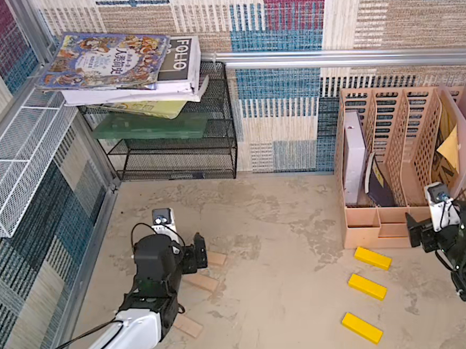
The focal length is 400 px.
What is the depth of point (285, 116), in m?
1.120
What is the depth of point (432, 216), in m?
0.795
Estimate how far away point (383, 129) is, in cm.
116.2
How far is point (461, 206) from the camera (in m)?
0.826
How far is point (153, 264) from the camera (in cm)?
66.3
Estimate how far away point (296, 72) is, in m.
1.013
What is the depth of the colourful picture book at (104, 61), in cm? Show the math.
Actual span ~ 23.8 cm
Opposite edges: (46, 61), (163, 61)
Apparent span = 163 - 46 = 117 px
Depth = focal length * actual span / apparent span = 400 * 23.8 / 117 = 81.4 cm
